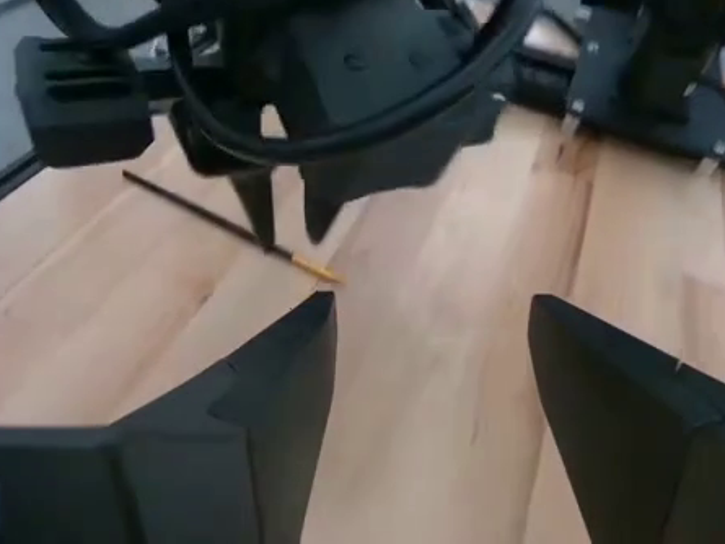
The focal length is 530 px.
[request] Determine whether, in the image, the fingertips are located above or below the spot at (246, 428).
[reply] above
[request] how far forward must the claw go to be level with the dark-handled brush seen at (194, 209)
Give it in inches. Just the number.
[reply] 8.5
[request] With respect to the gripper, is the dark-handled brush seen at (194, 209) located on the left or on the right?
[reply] left
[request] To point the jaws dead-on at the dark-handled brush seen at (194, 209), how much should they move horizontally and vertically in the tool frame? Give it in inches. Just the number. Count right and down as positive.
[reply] -5.2, 1.3
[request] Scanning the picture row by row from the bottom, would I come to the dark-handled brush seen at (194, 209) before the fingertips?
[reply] no
